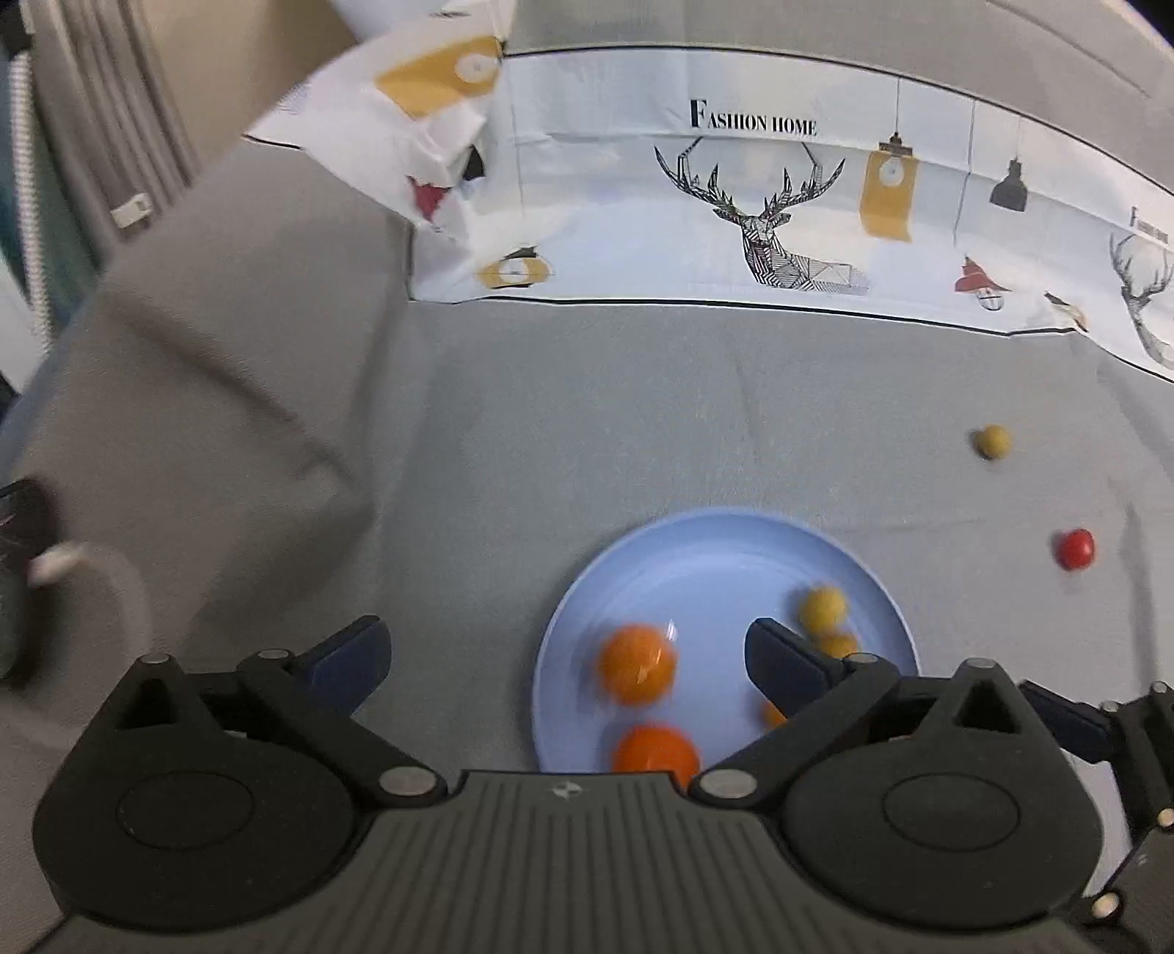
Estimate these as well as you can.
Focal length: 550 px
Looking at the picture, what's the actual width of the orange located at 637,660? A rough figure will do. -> About 35 mm.
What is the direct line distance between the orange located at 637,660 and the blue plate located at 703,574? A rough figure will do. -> About 70 mm.
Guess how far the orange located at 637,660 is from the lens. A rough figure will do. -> About 229 mm.
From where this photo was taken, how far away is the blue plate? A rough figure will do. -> About 278 mm.
